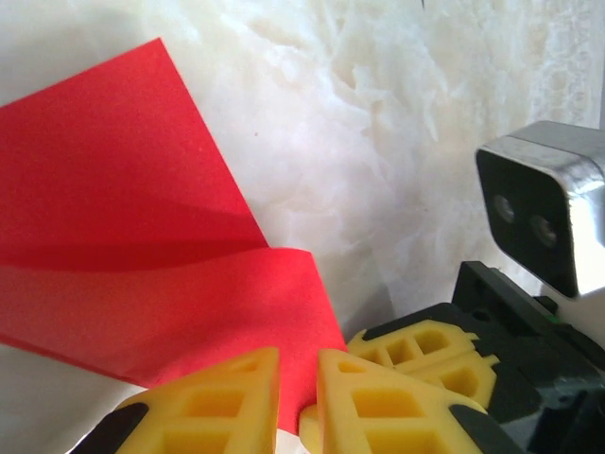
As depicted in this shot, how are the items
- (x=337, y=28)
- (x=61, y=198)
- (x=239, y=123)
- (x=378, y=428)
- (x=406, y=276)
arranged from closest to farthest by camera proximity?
1. (x=378, y=428)
2. (x=61, y=198)
3. (x=239, y=123)
4. (x=337, y=28)
5. (x=406, y=276)

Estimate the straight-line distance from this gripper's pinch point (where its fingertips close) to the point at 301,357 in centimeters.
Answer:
3.3

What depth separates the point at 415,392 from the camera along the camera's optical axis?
2.70 inches

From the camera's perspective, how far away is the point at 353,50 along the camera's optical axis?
0.464ft

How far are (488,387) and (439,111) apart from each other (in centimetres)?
14.1

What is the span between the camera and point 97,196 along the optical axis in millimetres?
86

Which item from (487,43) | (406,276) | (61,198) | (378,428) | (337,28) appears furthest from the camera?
(487,43)

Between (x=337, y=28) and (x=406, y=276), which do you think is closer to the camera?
(x=337, y=28)

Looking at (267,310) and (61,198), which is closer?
(61,198)

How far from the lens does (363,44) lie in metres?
0.145

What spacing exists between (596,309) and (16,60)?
165 mm

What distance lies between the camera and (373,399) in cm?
7.1

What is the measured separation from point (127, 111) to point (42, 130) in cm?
1.9

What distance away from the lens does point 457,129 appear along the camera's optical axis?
0.677 feet

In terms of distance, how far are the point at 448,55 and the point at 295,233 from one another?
139 mm

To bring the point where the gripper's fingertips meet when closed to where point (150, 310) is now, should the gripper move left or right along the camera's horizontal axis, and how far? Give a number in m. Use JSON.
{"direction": "left", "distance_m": 0.039}

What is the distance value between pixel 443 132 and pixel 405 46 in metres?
0.052

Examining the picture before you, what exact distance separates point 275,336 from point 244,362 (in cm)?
4.3

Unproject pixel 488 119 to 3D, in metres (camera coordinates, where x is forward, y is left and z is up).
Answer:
(0.236, -0.123, 0.071)

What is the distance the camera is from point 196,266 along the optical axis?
10.6 cm

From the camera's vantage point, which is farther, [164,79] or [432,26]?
[432,26]

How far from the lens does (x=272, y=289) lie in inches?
4.87

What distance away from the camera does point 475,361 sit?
10.6 centimetres

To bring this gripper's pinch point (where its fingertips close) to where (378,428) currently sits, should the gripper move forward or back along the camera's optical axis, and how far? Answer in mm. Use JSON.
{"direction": "back", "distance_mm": 36}

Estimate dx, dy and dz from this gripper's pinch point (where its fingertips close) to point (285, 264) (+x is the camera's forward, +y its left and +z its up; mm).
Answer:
(32, 5, 23)

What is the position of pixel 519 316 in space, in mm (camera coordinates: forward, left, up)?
(117, -71, -27)

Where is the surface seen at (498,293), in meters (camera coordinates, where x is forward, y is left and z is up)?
(0.127, -0.070, -0.022)
